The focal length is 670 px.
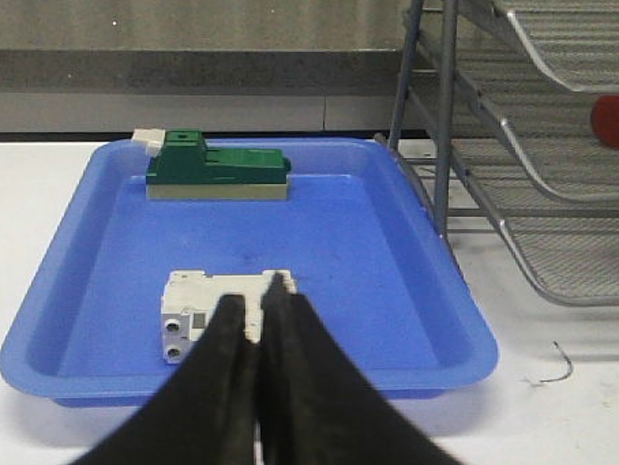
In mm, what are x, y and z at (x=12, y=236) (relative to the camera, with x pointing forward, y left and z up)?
(498, 225, -3)

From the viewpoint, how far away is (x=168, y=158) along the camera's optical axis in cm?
54.3

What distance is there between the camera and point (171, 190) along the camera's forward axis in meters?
0.55

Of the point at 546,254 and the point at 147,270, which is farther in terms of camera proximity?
the point at 546,254

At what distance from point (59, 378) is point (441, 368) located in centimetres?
19.2

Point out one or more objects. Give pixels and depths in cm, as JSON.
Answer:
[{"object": "blue tray", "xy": [75, 288], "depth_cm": 42.7}]

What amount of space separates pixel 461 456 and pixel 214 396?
0.935ft

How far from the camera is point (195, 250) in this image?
0.49 m

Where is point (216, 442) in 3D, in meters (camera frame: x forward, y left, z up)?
(0.074, 0.010, -0.023)

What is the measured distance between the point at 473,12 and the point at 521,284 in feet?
0.61

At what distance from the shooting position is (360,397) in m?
0.09

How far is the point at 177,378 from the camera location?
0.295ft

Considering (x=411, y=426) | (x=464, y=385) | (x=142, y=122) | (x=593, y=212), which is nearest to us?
(x=411, y=426)

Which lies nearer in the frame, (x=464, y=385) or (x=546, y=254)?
(x=464, y=385)

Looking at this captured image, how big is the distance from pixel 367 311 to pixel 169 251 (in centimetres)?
15.3

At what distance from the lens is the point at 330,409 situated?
0.08 meters

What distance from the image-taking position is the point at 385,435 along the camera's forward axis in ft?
0.25

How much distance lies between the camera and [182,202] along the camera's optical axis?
0.56 meters
